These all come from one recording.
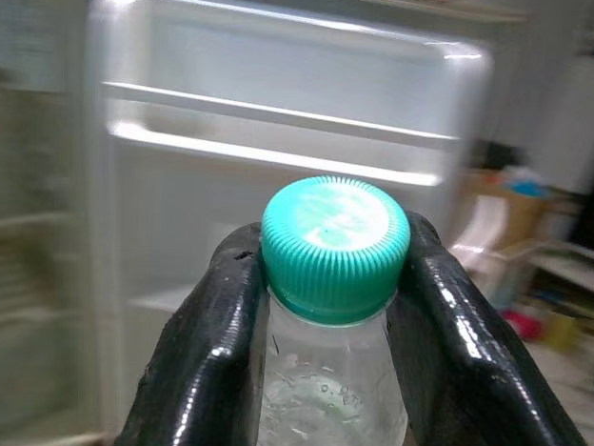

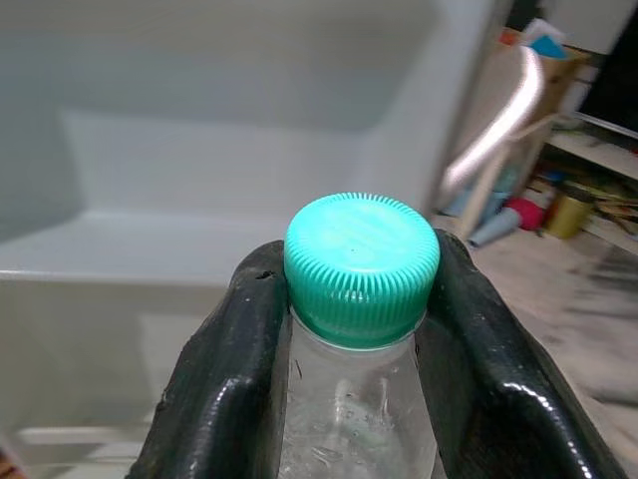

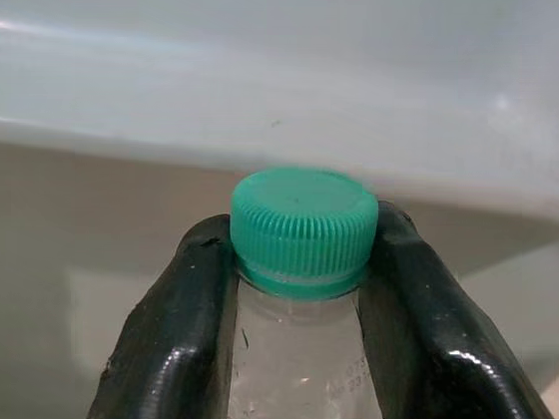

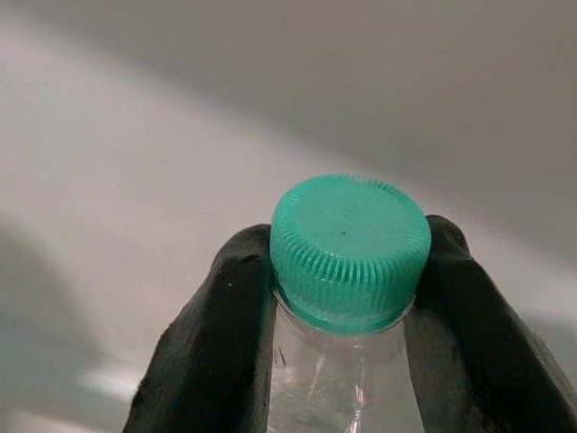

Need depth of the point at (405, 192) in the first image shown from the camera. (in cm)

about 40.7cm

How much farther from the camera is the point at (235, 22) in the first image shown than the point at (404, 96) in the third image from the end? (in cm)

16.2cm

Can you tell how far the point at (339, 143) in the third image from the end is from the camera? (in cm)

about 29.6cm

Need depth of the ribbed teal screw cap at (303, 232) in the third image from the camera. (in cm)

about 7.1cm

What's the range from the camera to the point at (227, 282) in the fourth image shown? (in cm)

about 7.1cm

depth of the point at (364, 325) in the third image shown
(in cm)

about 8.8cm

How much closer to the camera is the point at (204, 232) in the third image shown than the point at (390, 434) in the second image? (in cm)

2.4cm

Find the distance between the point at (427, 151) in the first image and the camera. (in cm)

about 38.6cm

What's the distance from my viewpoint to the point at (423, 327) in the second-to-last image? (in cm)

about 6.1cm

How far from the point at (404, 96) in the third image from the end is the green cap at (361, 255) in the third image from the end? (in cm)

about 19.4cm

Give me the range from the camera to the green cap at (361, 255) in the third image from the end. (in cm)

about 7.5cm

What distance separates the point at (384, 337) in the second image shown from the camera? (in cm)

about 7.6cm

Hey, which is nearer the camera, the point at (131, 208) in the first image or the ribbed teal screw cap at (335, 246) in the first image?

the ribbed teal screw cap at (335, 246) in the first image

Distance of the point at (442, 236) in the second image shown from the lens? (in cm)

about 8.8cm

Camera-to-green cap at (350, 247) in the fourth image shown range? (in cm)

about 7.6cm

